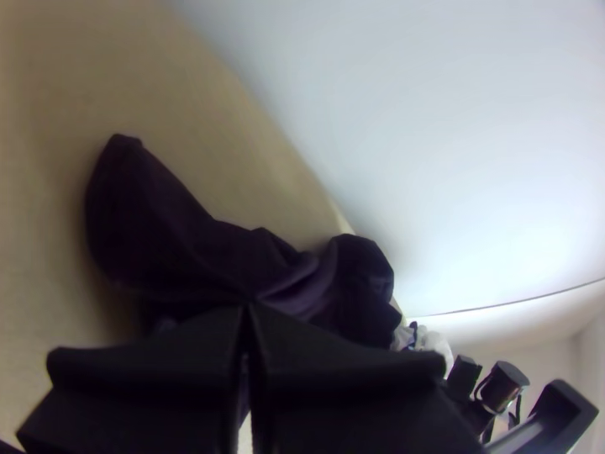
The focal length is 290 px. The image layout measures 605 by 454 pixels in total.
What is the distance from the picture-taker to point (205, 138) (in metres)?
0.282

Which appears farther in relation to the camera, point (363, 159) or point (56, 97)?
point (363, 159)

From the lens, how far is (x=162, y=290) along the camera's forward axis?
0.580 ft

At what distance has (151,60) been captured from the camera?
233 millimetres

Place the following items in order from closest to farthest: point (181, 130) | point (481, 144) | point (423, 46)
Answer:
point (181, 130), point (423, 46), point (481, 144)

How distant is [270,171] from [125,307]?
0.839 feet

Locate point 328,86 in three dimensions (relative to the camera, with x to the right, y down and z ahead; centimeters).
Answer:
(5.3, -24.0, 45.8)

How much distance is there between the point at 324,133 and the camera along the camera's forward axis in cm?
54.3

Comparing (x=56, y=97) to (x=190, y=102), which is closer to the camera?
(x=56, y=97)

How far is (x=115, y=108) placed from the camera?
19.2 cm

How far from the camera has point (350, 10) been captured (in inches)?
13.39

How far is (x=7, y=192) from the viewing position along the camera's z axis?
109mm

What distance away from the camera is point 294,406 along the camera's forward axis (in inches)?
1.56

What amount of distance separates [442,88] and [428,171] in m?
0.199

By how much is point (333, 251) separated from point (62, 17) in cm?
45.9

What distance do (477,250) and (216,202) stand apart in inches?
31.63

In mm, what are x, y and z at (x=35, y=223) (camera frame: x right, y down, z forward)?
(-167, -3, 126)

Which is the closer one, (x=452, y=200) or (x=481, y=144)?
(x=481, y=144)

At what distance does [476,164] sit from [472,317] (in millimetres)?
931

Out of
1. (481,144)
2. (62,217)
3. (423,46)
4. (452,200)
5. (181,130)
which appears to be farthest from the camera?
(452,200)

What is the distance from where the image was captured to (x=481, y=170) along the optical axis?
54.0 cm

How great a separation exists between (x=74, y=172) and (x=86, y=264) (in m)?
0.067

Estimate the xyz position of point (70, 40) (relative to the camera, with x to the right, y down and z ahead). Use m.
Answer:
(-0.191, -0.170, 0.152)
